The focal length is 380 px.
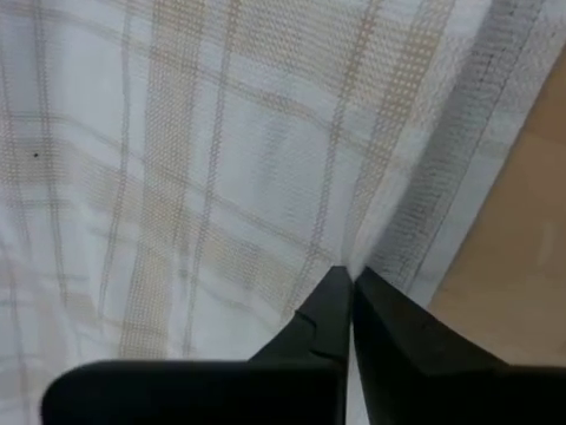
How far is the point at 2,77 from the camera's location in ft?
0.506

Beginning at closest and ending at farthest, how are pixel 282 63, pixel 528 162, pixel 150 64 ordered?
pixel 528 162
pixel 282 63
pixel 150 64

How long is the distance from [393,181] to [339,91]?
0.028 m

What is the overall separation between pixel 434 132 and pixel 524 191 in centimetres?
2.6

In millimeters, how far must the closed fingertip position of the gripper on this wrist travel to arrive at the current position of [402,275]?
15

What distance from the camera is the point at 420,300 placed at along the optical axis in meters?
0.108

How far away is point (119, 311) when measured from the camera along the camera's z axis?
0.564 ft

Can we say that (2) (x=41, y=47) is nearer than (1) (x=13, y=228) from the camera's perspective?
Yes

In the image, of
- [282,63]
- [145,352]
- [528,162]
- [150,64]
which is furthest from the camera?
[145,352]

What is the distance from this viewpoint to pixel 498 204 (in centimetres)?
9.0

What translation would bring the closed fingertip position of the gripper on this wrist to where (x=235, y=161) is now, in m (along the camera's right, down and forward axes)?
(-0.036, -0.035, 0.018)

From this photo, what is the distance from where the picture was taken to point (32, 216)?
0.174 m

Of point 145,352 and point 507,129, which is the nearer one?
point 507,129

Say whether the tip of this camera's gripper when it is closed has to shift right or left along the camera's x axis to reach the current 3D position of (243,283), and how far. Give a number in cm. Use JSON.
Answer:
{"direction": "left", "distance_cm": 3.4}

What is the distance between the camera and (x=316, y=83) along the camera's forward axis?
10.5 centimetres

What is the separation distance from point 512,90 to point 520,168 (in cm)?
1.8

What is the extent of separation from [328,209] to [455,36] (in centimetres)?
5.6

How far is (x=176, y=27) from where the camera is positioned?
12.1 centimetres

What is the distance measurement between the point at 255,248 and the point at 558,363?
0.095 m

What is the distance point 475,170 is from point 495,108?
1.5 cm

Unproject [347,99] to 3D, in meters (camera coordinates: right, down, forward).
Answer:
(0.017, -0.030, 0.102)

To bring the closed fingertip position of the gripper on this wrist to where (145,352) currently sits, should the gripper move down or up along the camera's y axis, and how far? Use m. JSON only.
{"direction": "down", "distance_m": 0.043}

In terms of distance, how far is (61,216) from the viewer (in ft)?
0.567

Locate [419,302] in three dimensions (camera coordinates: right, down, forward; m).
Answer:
(0.040, 0.027, 0.109)

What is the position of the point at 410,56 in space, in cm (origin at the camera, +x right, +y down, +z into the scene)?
(3.1, -3.8, 9.1)

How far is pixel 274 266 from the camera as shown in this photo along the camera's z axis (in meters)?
0.132
